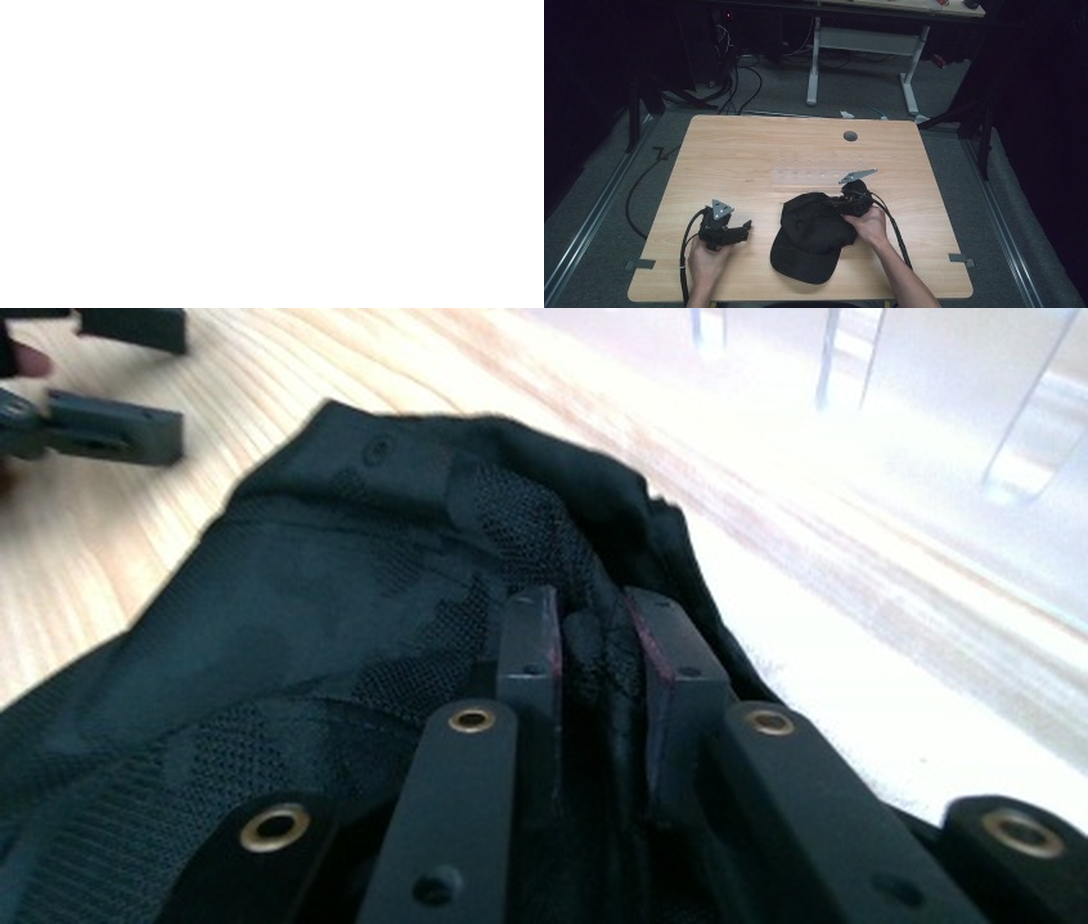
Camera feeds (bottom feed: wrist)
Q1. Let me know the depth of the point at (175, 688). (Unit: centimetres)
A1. The camera is 12.2 centimetres from the point at (175, 688).

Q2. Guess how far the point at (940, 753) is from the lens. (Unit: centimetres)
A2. Close to 12.2 centimetres.

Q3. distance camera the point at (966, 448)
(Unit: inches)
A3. The depth is 4.4 inches.

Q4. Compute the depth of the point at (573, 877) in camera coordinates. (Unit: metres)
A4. The camera is 0.080 metres from the point at (573, 877).

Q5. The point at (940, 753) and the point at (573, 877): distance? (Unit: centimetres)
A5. Estimated: 9.4 centimetres.

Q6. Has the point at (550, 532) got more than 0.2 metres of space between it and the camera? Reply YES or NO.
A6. NO

